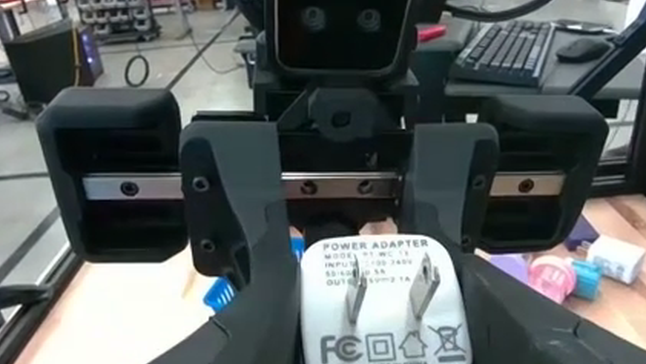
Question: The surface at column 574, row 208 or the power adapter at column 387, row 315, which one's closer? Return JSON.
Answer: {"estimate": "power adapter at column 387, row 315"}

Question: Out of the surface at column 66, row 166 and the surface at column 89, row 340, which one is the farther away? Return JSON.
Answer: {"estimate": "surface at column 89, row 340"}

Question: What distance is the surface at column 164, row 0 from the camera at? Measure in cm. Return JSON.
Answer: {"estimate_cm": 543.1}

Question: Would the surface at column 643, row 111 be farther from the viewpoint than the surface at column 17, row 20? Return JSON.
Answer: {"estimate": false}

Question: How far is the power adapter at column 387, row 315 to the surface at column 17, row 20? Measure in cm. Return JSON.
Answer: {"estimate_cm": 520.3}

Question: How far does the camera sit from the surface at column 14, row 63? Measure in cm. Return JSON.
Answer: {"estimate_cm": 372.7}

